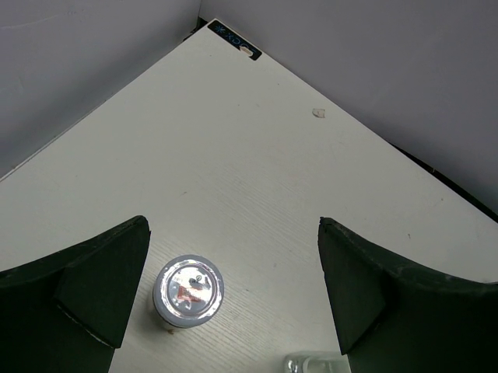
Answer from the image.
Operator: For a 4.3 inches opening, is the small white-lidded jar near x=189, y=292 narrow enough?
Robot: Yes.
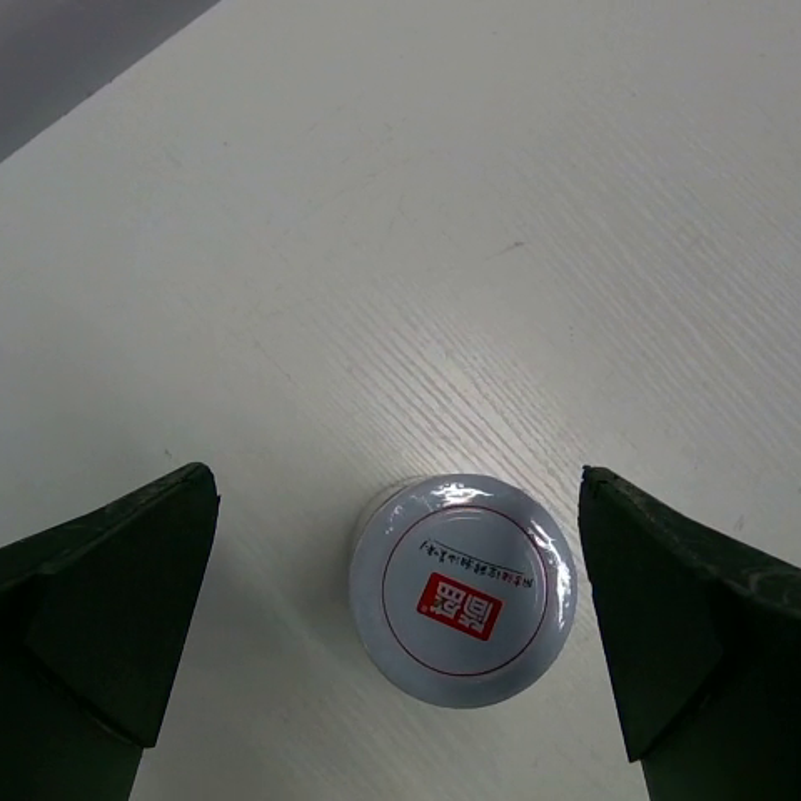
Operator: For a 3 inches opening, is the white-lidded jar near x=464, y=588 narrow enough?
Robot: Yes.
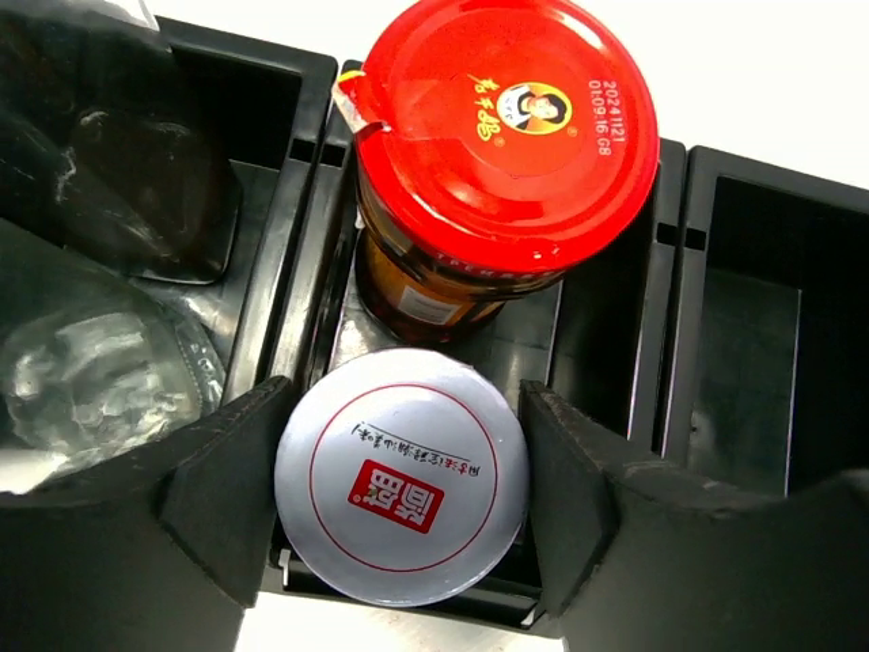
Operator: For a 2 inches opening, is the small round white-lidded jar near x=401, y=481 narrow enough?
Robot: No.
